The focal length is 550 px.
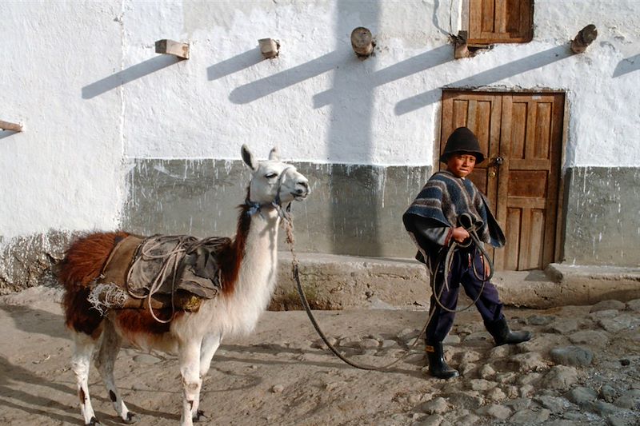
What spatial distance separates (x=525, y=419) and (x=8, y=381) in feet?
13.6

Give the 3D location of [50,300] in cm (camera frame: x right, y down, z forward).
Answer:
(-328, 107, 676)

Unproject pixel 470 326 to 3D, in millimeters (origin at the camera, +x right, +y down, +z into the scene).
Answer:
(1288, 975, 4754)

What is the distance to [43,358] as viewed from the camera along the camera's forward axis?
518 cm

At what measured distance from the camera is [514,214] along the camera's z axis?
6.25m

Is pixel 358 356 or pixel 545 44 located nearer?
pixel 358 356

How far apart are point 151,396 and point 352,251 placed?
295cm

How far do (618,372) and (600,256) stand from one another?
2886 mm

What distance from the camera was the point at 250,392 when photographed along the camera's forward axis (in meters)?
4.07

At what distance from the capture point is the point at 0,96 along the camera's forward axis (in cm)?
694

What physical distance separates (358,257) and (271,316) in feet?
3.95

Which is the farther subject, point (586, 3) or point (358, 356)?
point (586, 3)

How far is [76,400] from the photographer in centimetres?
427

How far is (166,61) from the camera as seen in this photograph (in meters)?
6.61

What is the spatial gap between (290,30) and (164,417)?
4419 millimetres

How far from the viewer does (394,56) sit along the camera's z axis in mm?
6242

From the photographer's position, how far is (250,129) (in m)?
6.55

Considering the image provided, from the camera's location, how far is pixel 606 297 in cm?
566

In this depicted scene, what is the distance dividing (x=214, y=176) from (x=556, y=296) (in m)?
4.04

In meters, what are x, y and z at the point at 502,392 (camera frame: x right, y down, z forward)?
(1.13, 1.12, 3.45)
